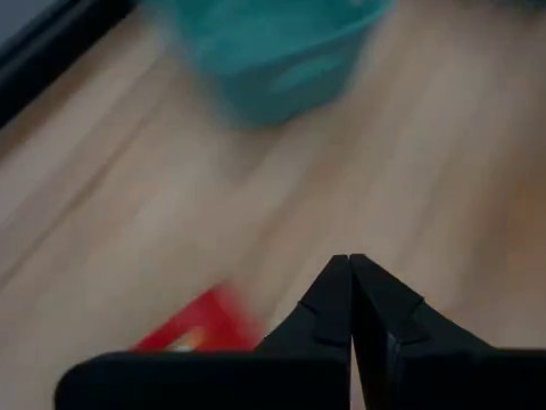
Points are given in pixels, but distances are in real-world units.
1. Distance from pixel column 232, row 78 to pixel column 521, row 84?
Roughly 7.0 in in a straight line.
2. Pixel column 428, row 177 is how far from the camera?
Maybe 7.5 in.
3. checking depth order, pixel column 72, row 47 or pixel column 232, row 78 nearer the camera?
Pixel column 232, row 78 is closest.
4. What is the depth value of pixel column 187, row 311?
About 6.6 in.
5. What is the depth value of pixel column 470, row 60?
Approximately 8.6 in.
